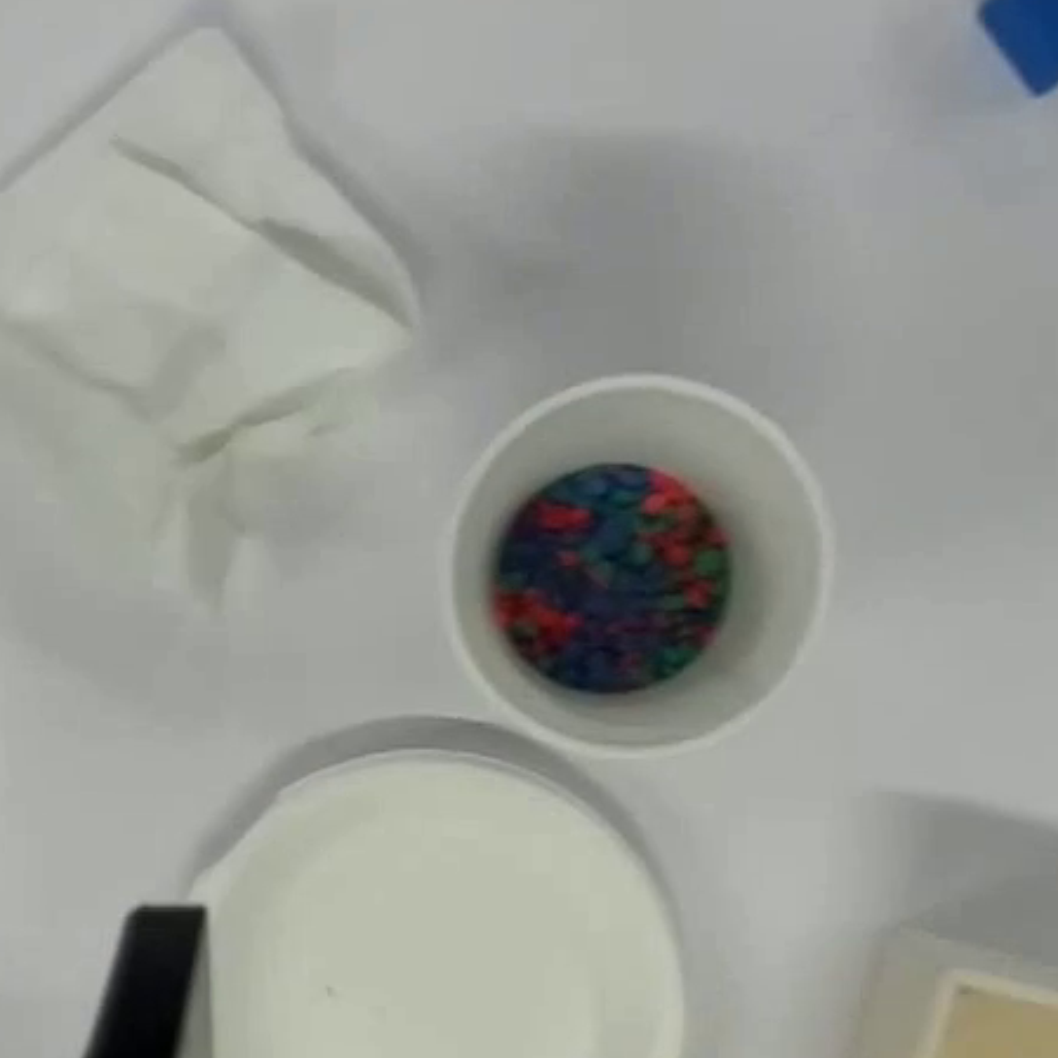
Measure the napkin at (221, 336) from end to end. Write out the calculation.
Physical size ~ 11.8 cm
Opposite edges: (20, 172), (336, 430)
Size in pixels = sqrt((336 - 20)**2 + (430 - 172)**2) = 408 px
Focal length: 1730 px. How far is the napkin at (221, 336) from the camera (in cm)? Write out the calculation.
Distance from the camera = focal length * physical size / size in pixels = 1730 * 11.8 / 408 = 50.0 cm
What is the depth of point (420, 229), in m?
0.500
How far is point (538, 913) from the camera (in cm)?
51.1
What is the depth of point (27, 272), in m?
0.505
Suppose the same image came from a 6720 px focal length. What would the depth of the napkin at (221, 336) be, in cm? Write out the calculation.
Distance from the camera = focal length * physical size / size in pixels = 6720 * 11.8 / 408 = 194.4 cm
